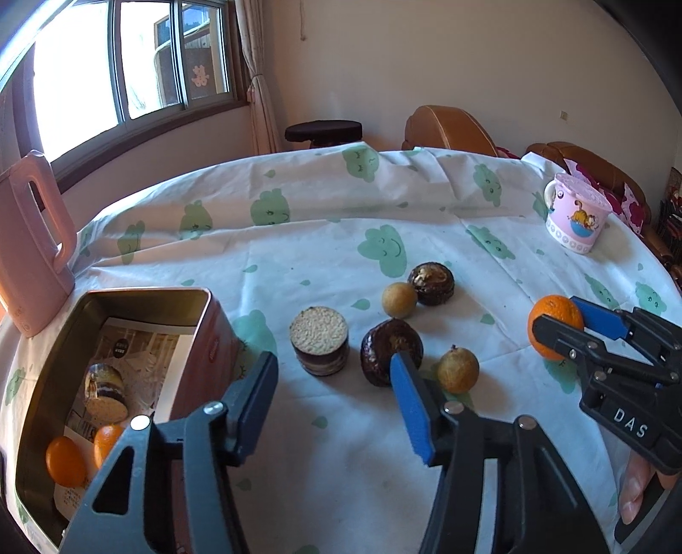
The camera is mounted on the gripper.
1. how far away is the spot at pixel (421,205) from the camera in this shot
It's roughly 27.9 centimeters from the lens.
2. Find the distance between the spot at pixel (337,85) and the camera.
Roughly 173.3 centimeters from the viewpoint.
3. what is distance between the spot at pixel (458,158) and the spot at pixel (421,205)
About 11.0 centimeters.
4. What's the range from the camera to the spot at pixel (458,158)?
Around 29.6 centimeters.
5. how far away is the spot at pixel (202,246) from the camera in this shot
24.6 centimeters or so.
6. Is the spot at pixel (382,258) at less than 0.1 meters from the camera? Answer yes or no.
No.
